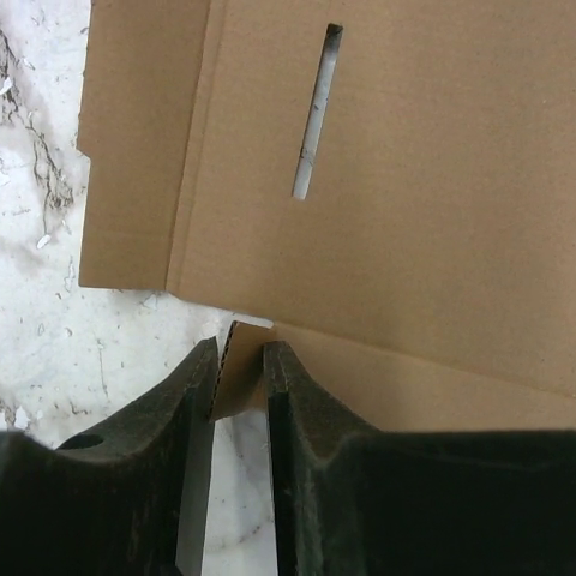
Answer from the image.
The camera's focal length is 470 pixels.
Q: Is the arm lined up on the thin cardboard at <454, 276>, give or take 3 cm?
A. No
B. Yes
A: A
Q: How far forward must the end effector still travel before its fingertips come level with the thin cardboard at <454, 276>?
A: 0.5 in
